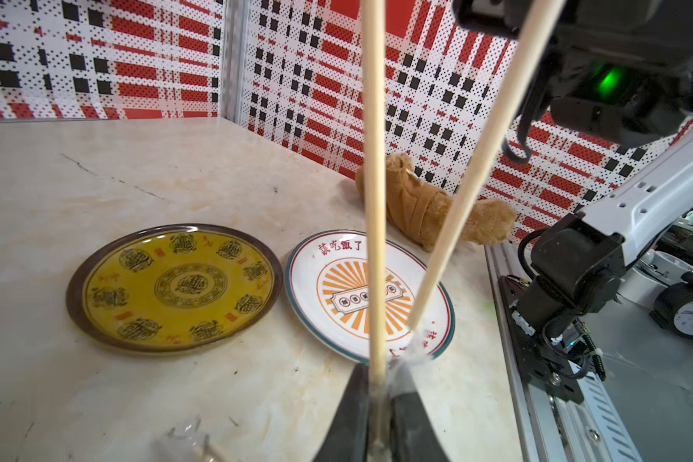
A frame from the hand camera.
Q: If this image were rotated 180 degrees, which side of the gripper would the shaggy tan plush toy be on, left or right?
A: Left.
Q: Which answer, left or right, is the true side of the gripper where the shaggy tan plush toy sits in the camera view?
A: Right.
